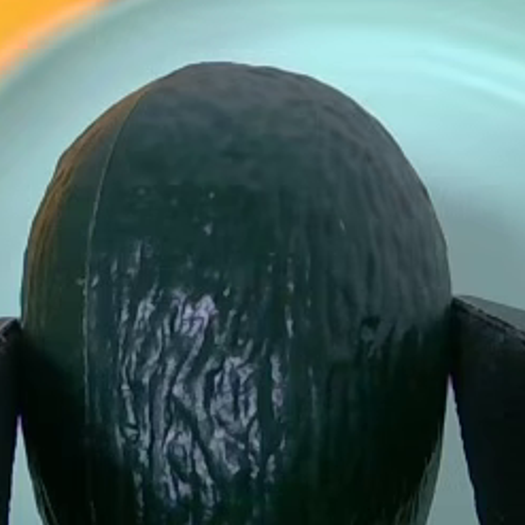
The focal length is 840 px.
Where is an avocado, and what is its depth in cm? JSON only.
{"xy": [236, 285], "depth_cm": 8.2}
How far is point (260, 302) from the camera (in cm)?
8.2
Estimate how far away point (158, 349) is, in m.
0.081
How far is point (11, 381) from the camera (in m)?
0.092
